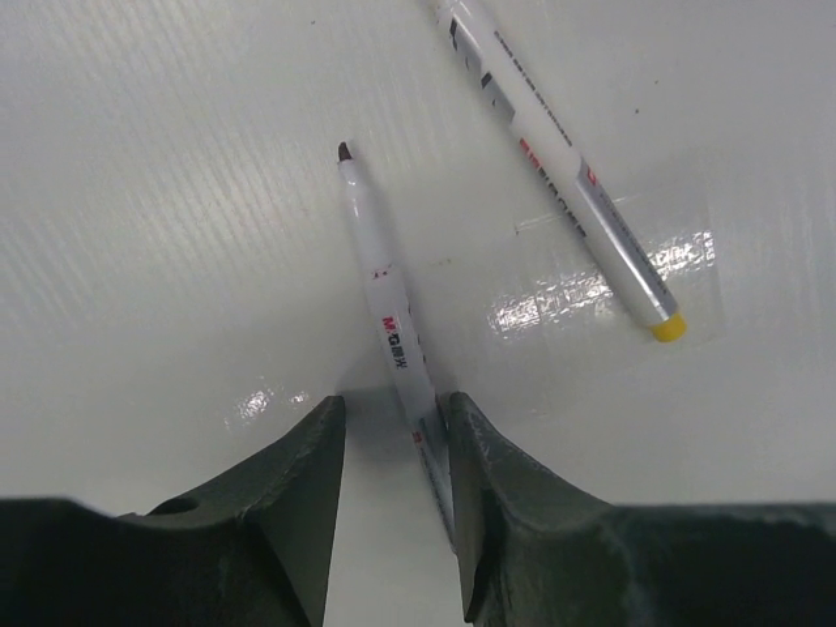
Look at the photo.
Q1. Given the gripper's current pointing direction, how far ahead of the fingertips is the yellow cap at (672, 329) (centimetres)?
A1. 0.6 centimetres.

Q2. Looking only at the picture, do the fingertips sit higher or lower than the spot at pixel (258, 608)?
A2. Higher.

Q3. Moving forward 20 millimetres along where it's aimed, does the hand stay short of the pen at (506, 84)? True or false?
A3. True.

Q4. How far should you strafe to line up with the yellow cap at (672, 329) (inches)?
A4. Right by 2.9 inches.

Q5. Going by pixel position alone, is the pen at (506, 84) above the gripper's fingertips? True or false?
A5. True.

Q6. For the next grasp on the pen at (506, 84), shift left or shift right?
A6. Right.

